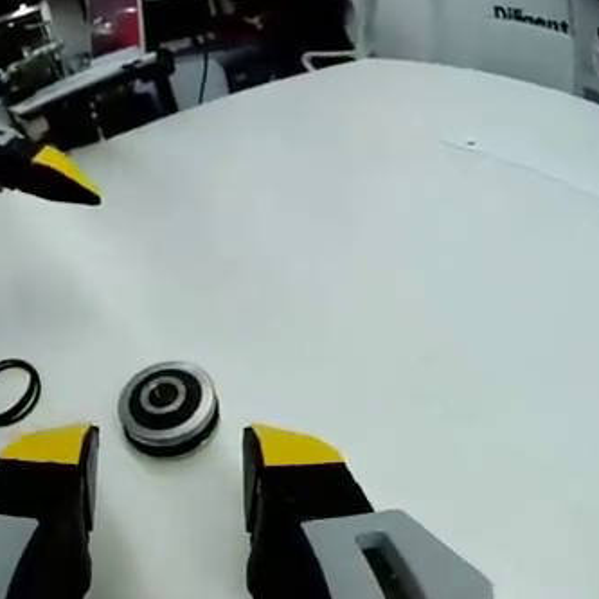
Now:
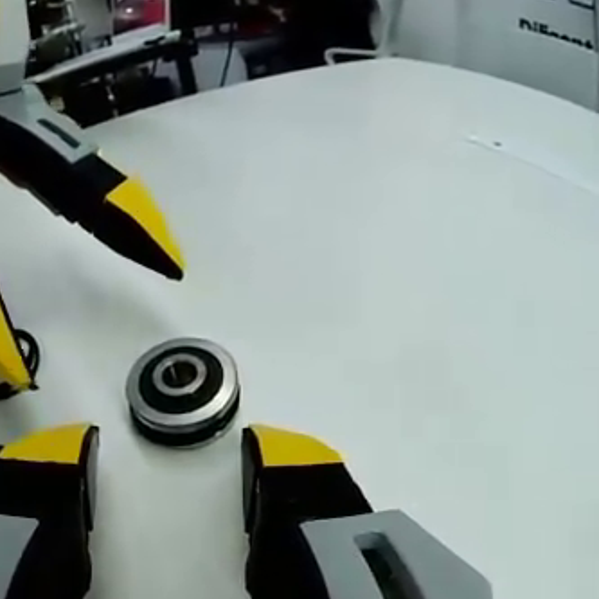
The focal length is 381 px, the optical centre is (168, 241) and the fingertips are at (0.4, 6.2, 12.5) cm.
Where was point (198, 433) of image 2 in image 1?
[183, 445]
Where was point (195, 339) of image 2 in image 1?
[176, 362]
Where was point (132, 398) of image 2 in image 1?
[123, 419]
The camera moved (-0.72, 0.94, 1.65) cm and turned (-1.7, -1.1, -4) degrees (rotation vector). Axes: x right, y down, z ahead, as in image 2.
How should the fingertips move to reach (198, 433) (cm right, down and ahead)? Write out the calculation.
Match in image 1: (183, 445)
Lens distortion: too large to triangulate
Depth by eye ≈ 12.2 cm
Right of the camera ≈ 1.1 cm
Down from the camera ≈ 6.8 cm
From the fingertips = (right, down, depth) − fingertips = (1.1, 6.8, 12.2) − (0.4, 6.2, 12.5) = (0.7, 0.6, -0.3) cm
Between the fingers? yes
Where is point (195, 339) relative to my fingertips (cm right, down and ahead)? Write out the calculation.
Match in image 1: (176, 362)
Lens distortion: small
Without the rotation = (176, 362) rotated by (1.7, 1.1, 4) degrees = (175, 350)
Disparity in x = 175 − 195 = -20 px
Pixels from centre = 175 − 168 = 7 px
Depth = (focal length × move right − pixels from centre × move ahead) / disparity = (381 × (-0.72) − 7 × 1.65) / (-20) = (-274.32 − 11.55) / (-20) = -285.87 / (-20) = 14.3 cm
Right of the camera = (x − centre x) × depth / focal length = (195 − 168) × 14.3 / 381 = 1.0 cm
Down from the camera = (y − centre y) × depth / focal length = (339 − 241) × 14.3 / 381 = 3.7 cm
From the fingertips = (right, down, depth) − fingertips = (1.0, 3.7, 14.3) − (0.4, 6.2, 12.5) = (0.6, -2.5, 1.8) cm
Between the fingers? no
